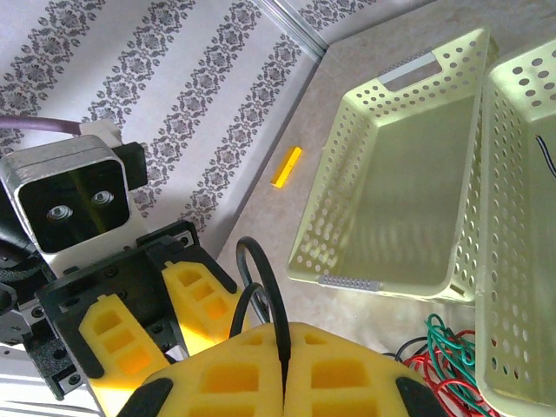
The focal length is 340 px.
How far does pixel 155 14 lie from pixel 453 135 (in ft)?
2.066

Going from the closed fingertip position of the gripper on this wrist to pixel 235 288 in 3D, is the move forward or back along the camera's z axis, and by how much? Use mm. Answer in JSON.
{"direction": "forward", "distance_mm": 70}

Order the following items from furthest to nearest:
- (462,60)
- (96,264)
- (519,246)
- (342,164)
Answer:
(342,164) > (462,60) > (519,246) > (96,264)

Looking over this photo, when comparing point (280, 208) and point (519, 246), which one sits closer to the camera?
point (519, 246)

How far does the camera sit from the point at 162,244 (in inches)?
7.36

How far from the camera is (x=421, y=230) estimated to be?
39.2 centimetres

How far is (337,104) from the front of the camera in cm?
67.4

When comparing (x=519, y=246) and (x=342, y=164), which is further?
(x=342, y=164)

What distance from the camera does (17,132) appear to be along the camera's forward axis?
2.027ft

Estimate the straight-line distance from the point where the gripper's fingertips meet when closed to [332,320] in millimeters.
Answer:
367

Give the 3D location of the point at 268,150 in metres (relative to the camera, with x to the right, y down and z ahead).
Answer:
(-0.024, -0.155, 0.864)

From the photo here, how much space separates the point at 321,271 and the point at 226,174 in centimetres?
46.0

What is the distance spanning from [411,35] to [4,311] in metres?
0.666

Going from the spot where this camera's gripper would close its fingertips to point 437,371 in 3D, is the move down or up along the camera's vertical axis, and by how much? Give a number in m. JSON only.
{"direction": "down", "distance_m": 0.097}

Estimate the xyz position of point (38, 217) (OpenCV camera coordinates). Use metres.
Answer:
(-0.103, 0.002, 0.146)

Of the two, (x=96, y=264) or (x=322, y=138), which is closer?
(x=96, y=264)

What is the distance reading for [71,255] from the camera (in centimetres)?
17.4

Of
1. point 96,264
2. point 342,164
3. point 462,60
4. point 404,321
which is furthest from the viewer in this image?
point 342,164

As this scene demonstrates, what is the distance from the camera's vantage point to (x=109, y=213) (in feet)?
0.569

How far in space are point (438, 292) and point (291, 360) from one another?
22.6cm

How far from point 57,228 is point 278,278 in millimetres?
435

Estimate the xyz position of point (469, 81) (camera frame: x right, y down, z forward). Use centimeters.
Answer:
(22.9, -15.7, 40.6)

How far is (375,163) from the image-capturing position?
1.661 feet

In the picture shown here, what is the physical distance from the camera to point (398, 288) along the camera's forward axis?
0.946ft

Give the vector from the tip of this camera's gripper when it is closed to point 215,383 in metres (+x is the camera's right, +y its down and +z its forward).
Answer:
(-0.014, 0.000, -0.024)

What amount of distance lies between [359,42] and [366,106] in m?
0.299

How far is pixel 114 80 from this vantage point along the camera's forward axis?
0.684 m
